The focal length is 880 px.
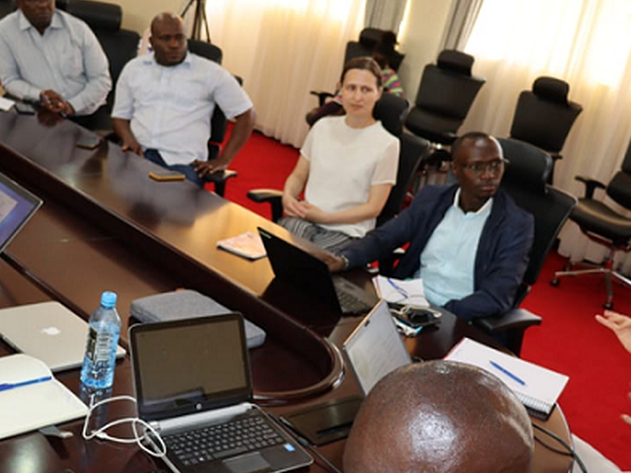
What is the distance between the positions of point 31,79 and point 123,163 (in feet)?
5.43

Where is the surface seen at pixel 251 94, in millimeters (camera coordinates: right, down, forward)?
(-616, -1377, 8434)

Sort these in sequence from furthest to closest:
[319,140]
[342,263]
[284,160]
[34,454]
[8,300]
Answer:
[284,160] > [319,140] > [342,263] > [8,300] > [34,454]

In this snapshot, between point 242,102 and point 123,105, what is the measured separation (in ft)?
2.06

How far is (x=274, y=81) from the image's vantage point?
820cm

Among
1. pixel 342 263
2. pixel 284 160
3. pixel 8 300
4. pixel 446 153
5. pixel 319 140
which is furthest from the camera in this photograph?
pixel 284 160

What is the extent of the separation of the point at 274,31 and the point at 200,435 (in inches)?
268

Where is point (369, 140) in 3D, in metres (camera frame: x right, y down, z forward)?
(0.23, -0.41, 3.79)

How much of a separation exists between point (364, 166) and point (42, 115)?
174cm

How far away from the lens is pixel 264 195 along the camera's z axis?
3.89 m

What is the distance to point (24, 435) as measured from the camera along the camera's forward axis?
172 cm

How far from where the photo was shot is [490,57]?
663 centimetres

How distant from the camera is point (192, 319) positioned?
6.12ft

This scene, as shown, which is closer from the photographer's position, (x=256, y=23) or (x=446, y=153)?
(x=446, y=153)

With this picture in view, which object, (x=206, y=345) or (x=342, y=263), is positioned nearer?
(x=206, y=345)

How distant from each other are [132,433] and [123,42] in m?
4.43

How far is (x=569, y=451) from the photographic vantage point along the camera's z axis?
2.05 metres

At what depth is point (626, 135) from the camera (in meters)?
5.81

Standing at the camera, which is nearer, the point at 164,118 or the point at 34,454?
the point at 34,454

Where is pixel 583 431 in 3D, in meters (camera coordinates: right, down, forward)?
(1.11, 0.81, 3.70)

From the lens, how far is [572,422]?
3.76 m

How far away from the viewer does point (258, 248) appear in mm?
2938

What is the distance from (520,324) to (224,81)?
224cm
